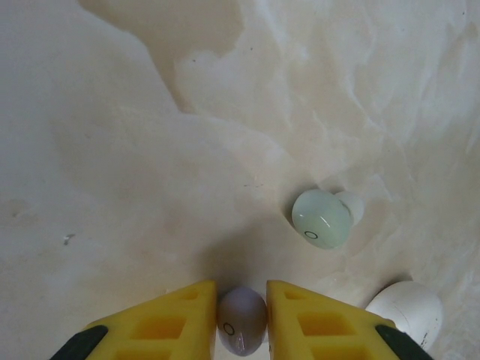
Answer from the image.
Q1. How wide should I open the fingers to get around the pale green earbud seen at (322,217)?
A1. 2.0 centimetres.

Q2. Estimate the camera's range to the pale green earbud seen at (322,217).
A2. 8.5 centimetres.

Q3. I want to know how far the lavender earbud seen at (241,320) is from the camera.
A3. 8.4 centimetres.

